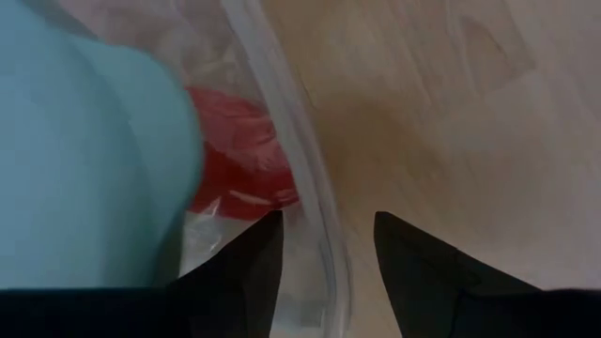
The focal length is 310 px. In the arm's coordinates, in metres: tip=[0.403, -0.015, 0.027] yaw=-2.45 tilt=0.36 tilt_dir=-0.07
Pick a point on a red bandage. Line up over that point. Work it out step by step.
Red bandage: pixel (238, 154)
Going straight down, the gripper lands at: (339, 211)
Offset right in the picture ≈ -0.041 m
Offset up in the picture ≈ 0.025 m
Picture right, in the arm's axes = (cos(yaw), sin(yaw)) = (cos(-2.45), sin(-2.45)) = (-0.770, -0.638)
Picture up, in the arm's axes = (-sin(yaw), cos(yaw)) = (0.638, -0.770)
Move = offset right · picture right + offset up · picture up = -0.041 · (-0.770, -0.638) + 0.025 · (0.638, -0.770) = (0.048, 0.007) m
Goal = tip + move = (0.403, -0.015) + (0.048, 0.007) = (0.451, -0.008) m
Distance to move = √(0.048² + 0.007²) = 0.049 m
Lined up already (within 0.02 m)? 0.049 ≥ 0.02, so no
